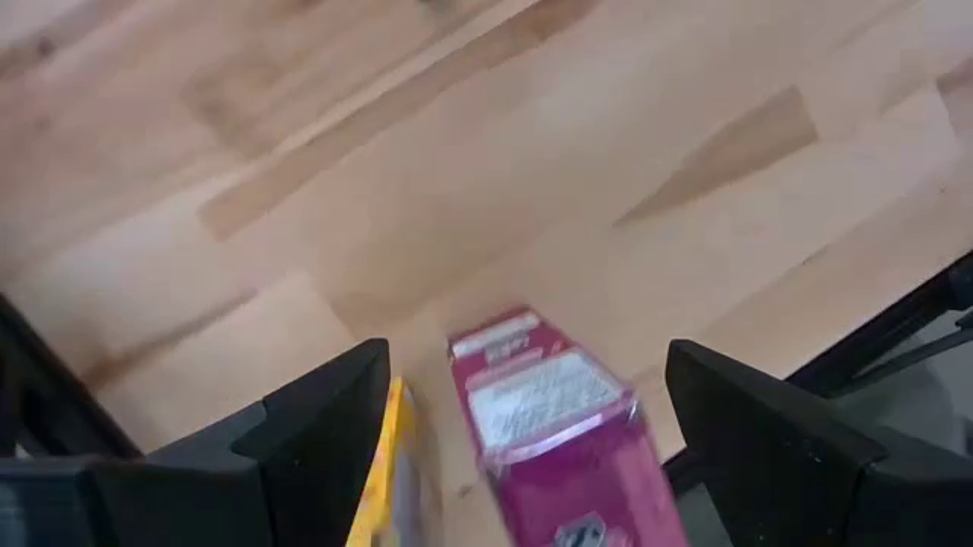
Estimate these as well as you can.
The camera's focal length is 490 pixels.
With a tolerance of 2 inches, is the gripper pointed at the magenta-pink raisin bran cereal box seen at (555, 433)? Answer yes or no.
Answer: Yes.
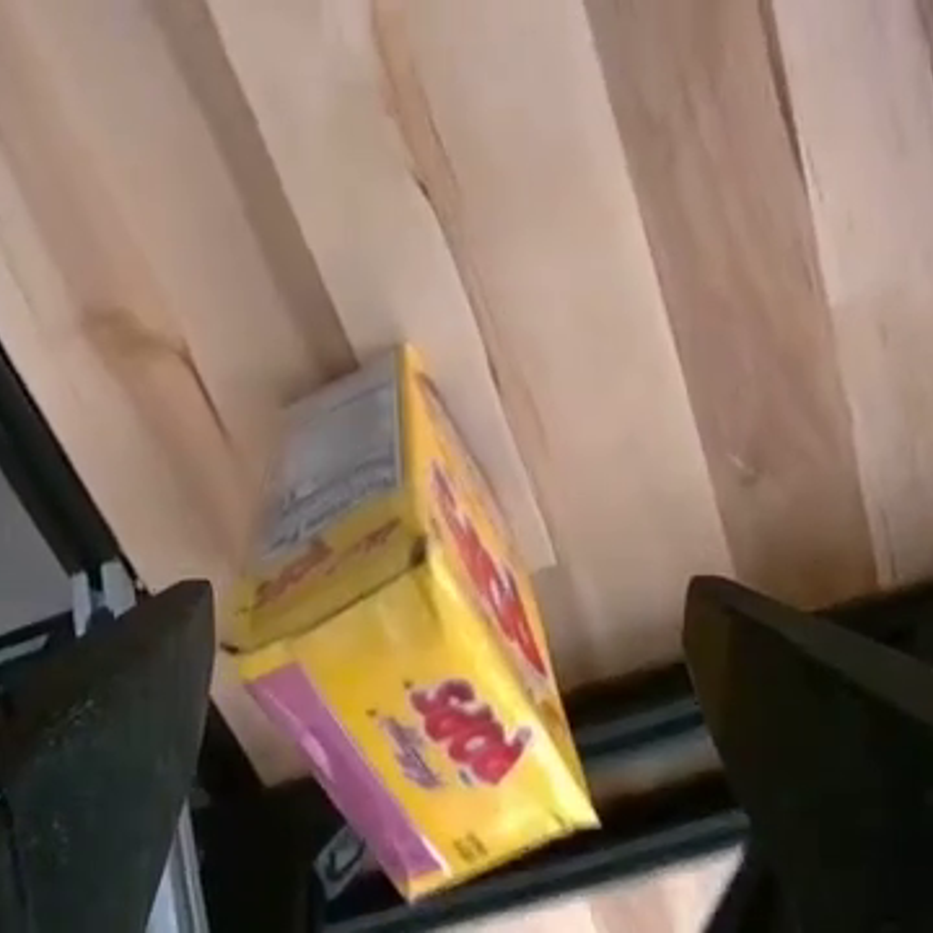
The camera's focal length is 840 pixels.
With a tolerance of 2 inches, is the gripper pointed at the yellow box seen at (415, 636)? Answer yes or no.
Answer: Yes.
